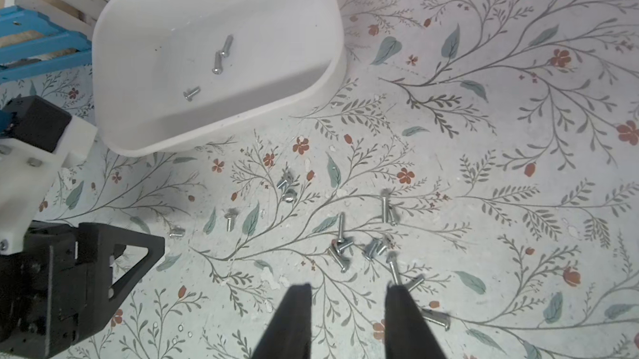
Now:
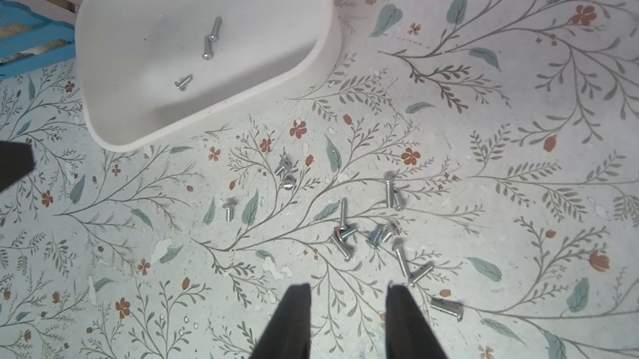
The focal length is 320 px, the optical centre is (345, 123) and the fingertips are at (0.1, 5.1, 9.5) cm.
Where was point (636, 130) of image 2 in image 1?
[603, 161]
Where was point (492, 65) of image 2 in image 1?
[481, 96]
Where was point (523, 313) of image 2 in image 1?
[504, 324]
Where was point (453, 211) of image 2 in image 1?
[443, 228]
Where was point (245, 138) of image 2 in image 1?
[249, 152]
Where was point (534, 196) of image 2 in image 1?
[515, 216]
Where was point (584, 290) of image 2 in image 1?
[558, 303]
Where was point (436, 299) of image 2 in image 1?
[426, 310]
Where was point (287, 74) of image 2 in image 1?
[301, 94]
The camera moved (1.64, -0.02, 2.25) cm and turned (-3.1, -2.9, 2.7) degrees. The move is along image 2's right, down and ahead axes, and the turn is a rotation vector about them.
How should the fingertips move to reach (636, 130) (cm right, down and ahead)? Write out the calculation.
Same point in image 1: (603, 161)
Lens distortion: small
Corrected for the turn = (603, 161) rotated by (3.1, 2.9, -2.7) degrees = (631, 132)
Parallax in x = 631 - 636 = -5 px, too small to triangulate
Estimated depth ≈ 22.4 cm
Right of the camera = (x - centre x) · depth / focal length = (636 - 345) · 22.4 / 320 = 20.4 cm
Down from the camera = (y - centre y) · depth / focal length = (130 - 123) · 22.4 / 320 = 0.5 cm
From the fingertips = (right, down, depth) - fingertips = (20.4, 0.5, 22.4) - (0.1, 5.1, 9.5) = (20.3, -4.6, 12.9) cm
Would the fingertips close on that exact spot? no
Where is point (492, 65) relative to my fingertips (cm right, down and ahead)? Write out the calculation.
Same point in image 1: (481, 96)
Lens distortion: small
Corrected for the turn = (481, 96) rotated by (3.1, 2.9, -2.7) degrees = (500, 71)
Parallax in x = 500 - 492 = 8 px, too small to triangulate
Estimated depth ≈ 25.6 cm
Right of the camera ≈ 11.8 cm
Down from the camera ≈ -4.3 cm
From the fingertips = (right, down, depth) - fingertips = (11.8, -4.3, 25.6) - (0.1, 5.1, 9.5) = (11.7, -9.4, 16.1) cm
Would the fingertips close on that exact spot? no
